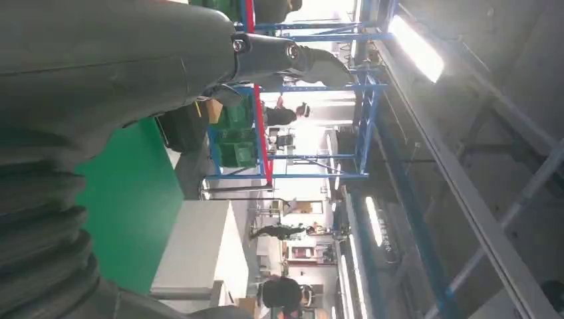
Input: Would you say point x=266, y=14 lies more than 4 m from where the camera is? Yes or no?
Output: no
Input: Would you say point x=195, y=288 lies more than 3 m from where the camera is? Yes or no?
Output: no
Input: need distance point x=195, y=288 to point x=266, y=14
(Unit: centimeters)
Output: 216.9 cm
